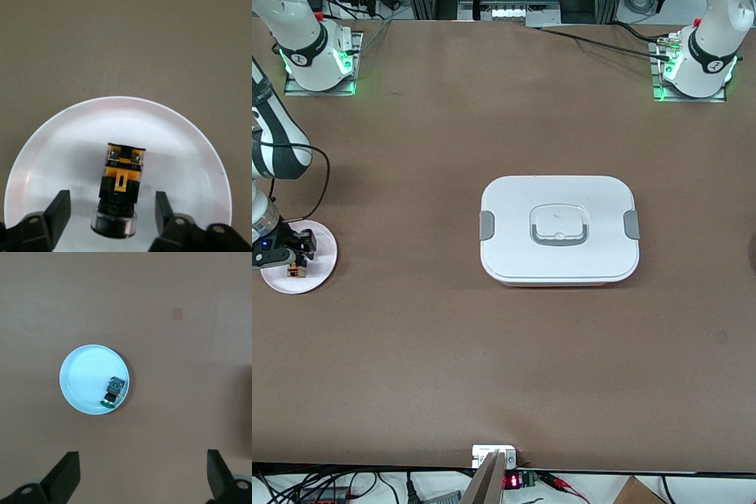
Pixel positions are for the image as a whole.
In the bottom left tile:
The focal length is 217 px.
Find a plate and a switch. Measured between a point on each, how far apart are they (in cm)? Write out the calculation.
Plate: pixel (81, 370), depth: about 57.6 cm
Switch: pixel (112, 391), depth: about 54.5 cm
Offset across the image: about 10.5 cm
Depth offset = 57.6 - 54.5 = 3.1 cm
Straight-line distance = sqrt(offset across the image^2 + depth offset^2) = sqrt(10.5^2 + 3.1^2) = 10.9 cm
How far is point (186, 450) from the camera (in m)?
0.585
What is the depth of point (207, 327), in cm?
55.1
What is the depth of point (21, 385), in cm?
59.0
